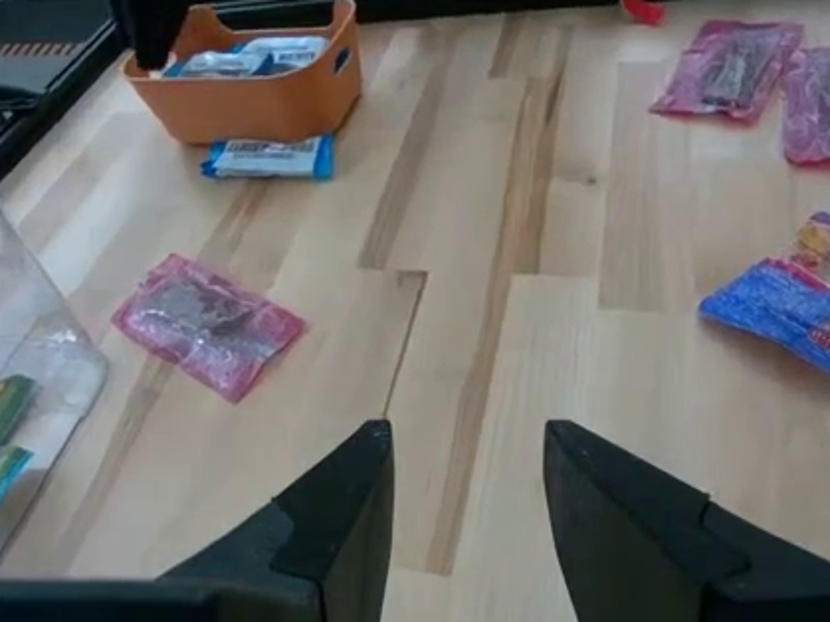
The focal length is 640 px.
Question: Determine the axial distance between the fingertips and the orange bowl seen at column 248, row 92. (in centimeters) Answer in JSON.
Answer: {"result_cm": 33.3}

